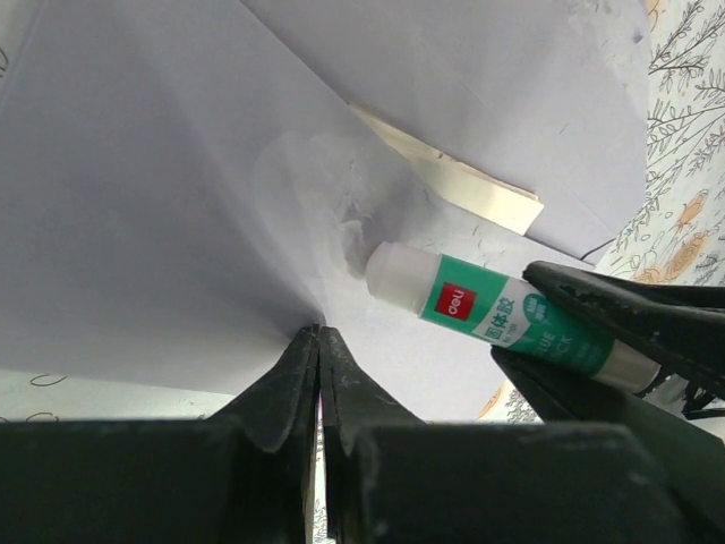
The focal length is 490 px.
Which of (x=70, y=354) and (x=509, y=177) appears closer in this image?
(x=70, y=354)

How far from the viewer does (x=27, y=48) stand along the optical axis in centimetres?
7.8

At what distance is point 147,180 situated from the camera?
99 mm

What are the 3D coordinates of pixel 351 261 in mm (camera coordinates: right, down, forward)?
(-3, -3, 142)

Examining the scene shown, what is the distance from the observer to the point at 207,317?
126 millimetres

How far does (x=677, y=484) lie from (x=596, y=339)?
36 mm

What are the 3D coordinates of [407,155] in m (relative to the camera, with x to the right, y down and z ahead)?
(0.012, -0.032, 0.134)

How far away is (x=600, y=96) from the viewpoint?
168 millimetres

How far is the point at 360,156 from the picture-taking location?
0.12m

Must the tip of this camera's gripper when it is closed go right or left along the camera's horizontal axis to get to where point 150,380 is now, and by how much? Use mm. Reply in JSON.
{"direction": "left", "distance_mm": 44}

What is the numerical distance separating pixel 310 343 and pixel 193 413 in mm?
47

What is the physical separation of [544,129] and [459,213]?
0.04 m

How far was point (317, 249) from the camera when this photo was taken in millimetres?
134

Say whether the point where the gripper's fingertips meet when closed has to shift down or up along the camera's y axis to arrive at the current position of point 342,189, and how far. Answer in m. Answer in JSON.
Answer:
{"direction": "up", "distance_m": 0.042}

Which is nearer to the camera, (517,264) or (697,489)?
(697,489)

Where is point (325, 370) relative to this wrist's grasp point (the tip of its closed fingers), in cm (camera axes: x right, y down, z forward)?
(0.5, 0.1, -4.3)

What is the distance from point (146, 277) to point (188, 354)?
2.8 centimetres

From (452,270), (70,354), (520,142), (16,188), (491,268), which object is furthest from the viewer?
(491,268)

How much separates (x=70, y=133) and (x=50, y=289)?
0.04 m

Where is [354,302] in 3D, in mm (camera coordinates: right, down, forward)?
(-3, 9, 153)

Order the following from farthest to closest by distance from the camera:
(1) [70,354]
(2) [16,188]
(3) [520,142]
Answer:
(3) [520,142] > (1) [70,354] > (2) [16,188]

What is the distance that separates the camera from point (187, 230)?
110mm

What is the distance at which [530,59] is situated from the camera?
14.1 cm

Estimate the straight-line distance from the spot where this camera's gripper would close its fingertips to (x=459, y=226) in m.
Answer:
0.06

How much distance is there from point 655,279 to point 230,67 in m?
0.26

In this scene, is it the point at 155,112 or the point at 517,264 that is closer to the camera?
the point at 155,112

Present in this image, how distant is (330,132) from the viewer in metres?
0.12
